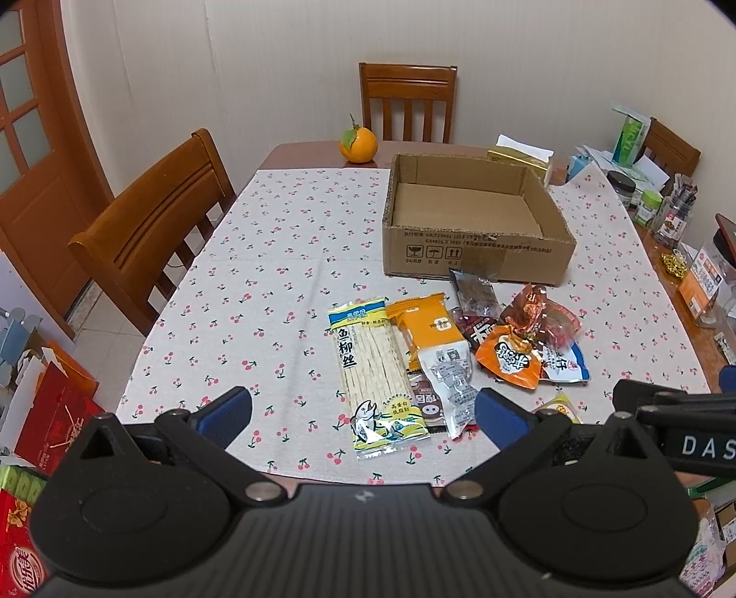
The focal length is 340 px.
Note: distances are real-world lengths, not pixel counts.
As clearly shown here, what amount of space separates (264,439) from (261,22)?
1.511 m

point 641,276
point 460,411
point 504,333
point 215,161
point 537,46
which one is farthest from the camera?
point 537,46

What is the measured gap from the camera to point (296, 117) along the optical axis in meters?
1.337

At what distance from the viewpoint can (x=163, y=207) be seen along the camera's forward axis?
52.0cm

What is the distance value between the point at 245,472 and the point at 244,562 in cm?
2.7

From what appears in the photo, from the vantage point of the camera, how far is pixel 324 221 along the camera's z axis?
54.1cm

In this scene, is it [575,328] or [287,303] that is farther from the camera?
[287,303]

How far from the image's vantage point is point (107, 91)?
113.9 centimetres

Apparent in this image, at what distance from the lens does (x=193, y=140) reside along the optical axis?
55.9 centimetres

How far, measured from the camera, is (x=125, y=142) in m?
1.394

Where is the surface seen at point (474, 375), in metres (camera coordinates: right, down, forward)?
(0.116, 0.070, 0.345)

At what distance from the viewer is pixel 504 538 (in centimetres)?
4.5

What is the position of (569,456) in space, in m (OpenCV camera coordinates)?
(0.061, 0.044, 0.082)

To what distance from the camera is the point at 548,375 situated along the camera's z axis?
0.325 meters

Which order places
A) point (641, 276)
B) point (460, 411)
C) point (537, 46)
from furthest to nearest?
point (537, 46) > point (641, 276) > point (460, 411)

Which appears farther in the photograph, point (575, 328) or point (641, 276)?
point (641, 276)

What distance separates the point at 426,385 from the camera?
13.09 inches

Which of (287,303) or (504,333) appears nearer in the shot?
(504,333)

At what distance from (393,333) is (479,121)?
131.5cm

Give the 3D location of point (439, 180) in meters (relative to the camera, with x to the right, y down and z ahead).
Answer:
(0.138, -0.235, 0.586)

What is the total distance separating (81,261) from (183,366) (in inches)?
9.02

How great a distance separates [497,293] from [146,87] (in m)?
1.812

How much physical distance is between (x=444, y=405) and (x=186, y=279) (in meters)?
0.396
